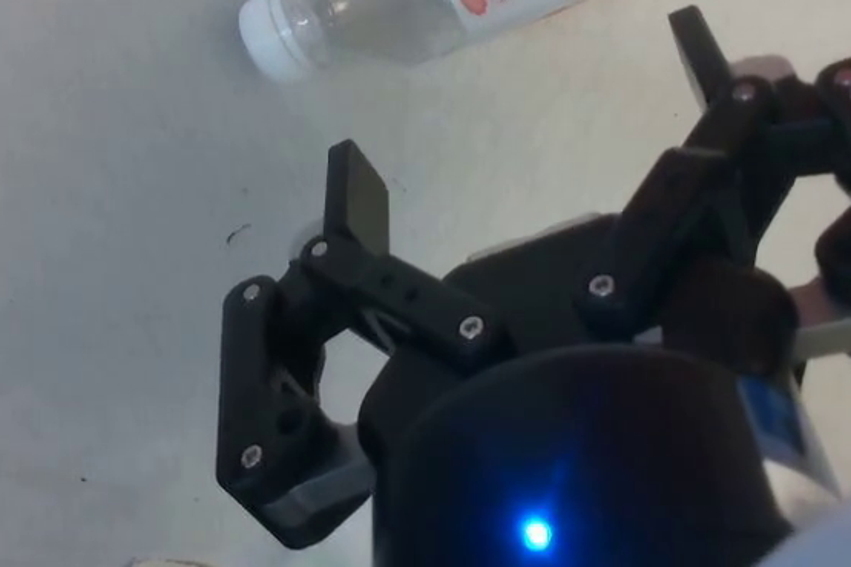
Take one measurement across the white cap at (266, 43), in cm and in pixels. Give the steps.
Real size ≈ 1.7 cm
Edge pixels: (250, 51), (292, 31)
Apparent size = sqrt((292 - 250)^2 + (51 - 31)^2) = 47 px
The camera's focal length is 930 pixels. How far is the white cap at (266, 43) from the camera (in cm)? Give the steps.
Depth = focal length * real size / apparent size = 930 * 1.7 / 47 = 33.6 cm
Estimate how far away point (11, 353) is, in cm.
47.5
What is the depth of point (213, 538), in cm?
58.9
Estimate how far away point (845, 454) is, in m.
0.552
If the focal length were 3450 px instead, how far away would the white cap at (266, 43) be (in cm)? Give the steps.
Depth = focal length * real size / apparent size = 3450 * 1.7 / 47 = 124.8 cm
